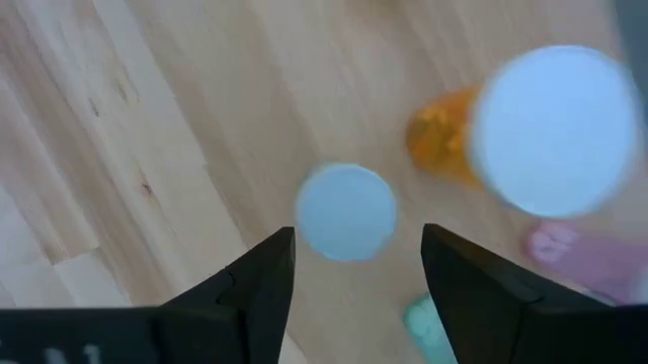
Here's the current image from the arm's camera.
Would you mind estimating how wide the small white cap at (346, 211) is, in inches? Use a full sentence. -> The width across the small white cap at (346, 211) works out to 1.0 inches.
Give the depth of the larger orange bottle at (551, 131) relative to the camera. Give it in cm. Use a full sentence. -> The larger orange bottle at (551, 131) is at a depth of 8.0 centimeters.
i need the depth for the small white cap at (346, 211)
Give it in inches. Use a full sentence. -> The small white cap at (346, 211) appears at a camera distance of 3.4 inches.
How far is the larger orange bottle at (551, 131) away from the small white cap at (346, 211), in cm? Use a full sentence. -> Between the larger orange bottle at (551, 131) and the small white cap at (346, 211), the distance is 5.4 centimeters.
